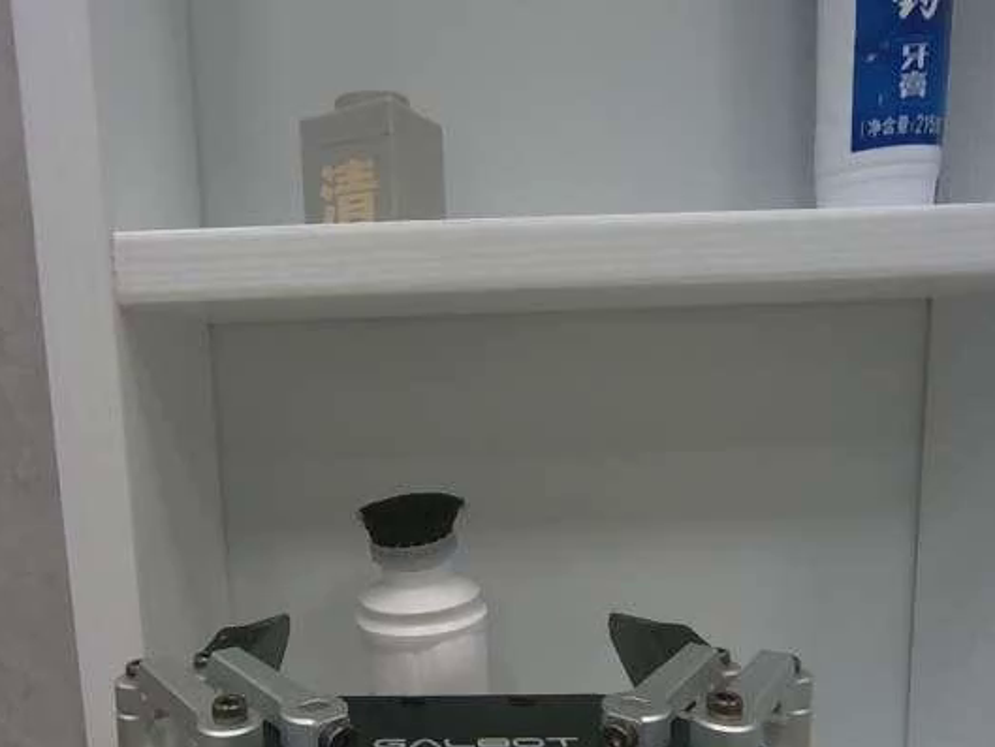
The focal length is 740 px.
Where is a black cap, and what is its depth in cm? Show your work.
Pixel: (416, 518)
Opposite edges: (368, 529), (460, 510)
Span in pixels = √((460 − 368)² + (529 − 510)²) = 94 px
Real span ≈ 2.8 cm
Depth = focal length × real span ÷ span in pixels = 740 × 2.8 ÷ 94 = 22.0 cm
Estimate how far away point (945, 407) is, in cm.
26.6
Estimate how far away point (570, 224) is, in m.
0.179
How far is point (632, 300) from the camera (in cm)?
21.7
